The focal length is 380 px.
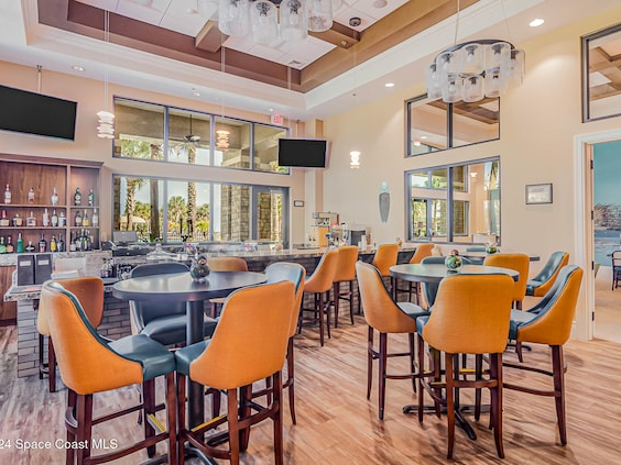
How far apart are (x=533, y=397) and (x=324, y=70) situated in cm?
623

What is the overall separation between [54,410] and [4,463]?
2.10 feet

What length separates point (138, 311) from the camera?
8.83ft

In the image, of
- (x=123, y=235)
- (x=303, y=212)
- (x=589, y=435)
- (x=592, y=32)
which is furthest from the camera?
(x=303, y=212)

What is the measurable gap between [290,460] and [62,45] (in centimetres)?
634

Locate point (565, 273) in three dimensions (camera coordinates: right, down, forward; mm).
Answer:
(1675, 267, 2405)

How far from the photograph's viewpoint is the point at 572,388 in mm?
3006

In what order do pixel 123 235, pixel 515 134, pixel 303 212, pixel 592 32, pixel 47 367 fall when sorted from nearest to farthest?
pixel 47 367
pixel 592 32
pixel 515 134
pixel 123 235
pixel 303 212

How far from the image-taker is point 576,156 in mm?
4569

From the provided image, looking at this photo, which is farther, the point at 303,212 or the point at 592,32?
the point at 303,212

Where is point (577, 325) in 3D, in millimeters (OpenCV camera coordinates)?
(3259, 1140, 4462)

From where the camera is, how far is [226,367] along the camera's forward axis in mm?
1723

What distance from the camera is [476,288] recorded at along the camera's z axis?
6.54 ft

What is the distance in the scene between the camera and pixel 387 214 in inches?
290

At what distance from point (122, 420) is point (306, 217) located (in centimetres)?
690

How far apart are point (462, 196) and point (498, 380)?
4625 mm

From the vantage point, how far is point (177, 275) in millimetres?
2787

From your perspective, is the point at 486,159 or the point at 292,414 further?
the point at 486,159

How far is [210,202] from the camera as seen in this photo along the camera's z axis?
26.2ft

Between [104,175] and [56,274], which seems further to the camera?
[104,175]

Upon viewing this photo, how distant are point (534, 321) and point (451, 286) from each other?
71 centimetres

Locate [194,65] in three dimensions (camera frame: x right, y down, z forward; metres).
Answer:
(-2.02, -2.93, 6.65)

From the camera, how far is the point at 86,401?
1745 mm
